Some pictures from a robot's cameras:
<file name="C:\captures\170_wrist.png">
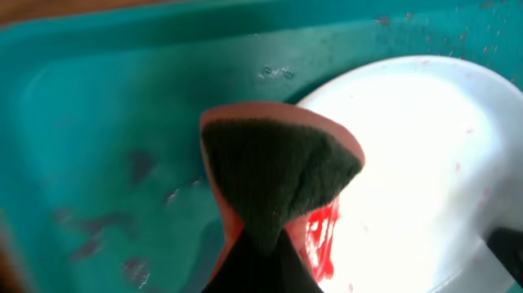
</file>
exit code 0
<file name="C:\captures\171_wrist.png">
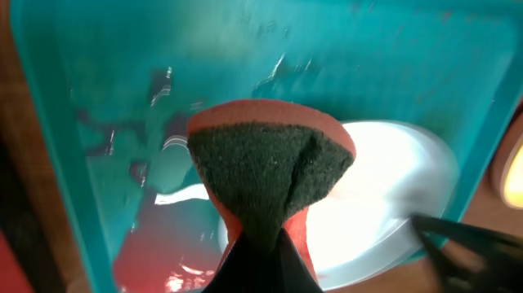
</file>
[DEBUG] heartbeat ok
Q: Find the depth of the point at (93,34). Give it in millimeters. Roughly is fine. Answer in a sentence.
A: The distance between the lens and the point at (93,34) is 157 mm.
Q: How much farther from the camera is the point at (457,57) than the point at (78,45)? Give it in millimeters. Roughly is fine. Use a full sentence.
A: The distance from the camera to the point at (457,57) minus the distance to the point at (78,45) comes out to 83 mm.
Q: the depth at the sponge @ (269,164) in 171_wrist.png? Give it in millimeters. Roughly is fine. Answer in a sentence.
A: The photo places the sponge @ (269,164) in 171_wrist.png at a depth of 86 mm.
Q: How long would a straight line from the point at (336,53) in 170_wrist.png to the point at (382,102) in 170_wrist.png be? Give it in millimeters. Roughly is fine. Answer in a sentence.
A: Taking depth into account, the point at (336,53) in 170_wrist.png and the point at (382,102) in 170_wrist.png are 38 mm apart.
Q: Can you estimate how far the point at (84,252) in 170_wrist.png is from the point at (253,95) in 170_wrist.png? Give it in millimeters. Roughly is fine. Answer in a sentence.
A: The real-world distance between the point at (253,95) in 170_wrist.png and the point at (84,252) in 170_wrist.png is approximately 139 mm.
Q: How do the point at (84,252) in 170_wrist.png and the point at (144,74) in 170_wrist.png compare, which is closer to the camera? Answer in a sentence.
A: Out of the point at (84,252) in 170_wrist.png and the point at (144,74) in 170_wrist.png, closest to the camera is the point at (144,74) in 170_wrist.png.
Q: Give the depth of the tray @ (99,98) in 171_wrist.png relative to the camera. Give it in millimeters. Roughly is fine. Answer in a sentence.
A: The distance between the lens and the tray @ (99,98) in 171_wrist.png is 173 mm.
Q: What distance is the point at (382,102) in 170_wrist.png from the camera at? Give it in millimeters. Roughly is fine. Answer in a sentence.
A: Along the camera's viewing axis, the point at (382,102) in 170_wrist.png is 147 mm out.
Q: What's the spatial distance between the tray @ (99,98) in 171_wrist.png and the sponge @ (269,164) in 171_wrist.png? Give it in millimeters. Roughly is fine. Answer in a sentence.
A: The estimated distance from the sponge @ (269,164) in 171_wrist.png to the tray @ (99,98) in 171_wrist.png is 144 mm.
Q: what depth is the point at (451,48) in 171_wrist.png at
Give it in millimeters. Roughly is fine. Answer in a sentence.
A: The camera sees the point at (451,48) in 171_wrist.png at a depth of 236 mm.
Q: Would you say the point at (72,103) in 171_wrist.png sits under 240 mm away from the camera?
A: Yes
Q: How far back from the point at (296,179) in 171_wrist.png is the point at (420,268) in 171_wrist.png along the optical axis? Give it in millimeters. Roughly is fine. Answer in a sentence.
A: The offset in depth of the point at (420,268) in 171_wrist.png relative to the point at (296,179) in 171_wrist.png is 296 mm.
